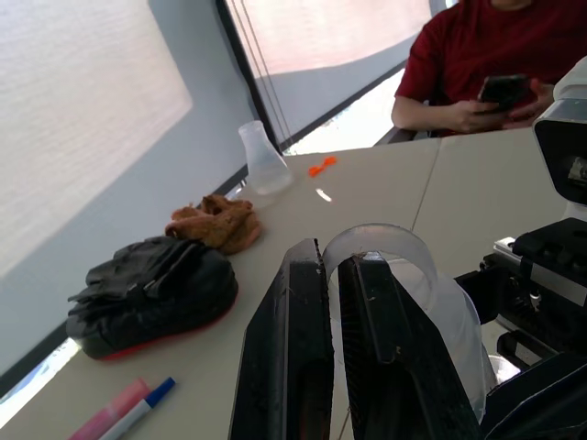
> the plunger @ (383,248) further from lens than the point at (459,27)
no
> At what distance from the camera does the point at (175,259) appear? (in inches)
about 18.3 in
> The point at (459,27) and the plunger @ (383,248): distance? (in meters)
about 1.133 m
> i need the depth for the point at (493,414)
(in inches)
about 3.8 in
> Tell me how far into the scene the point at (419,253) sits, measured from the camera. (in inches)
about 3.5 in
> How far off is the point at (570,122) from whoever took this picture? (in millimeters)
about 118 mm
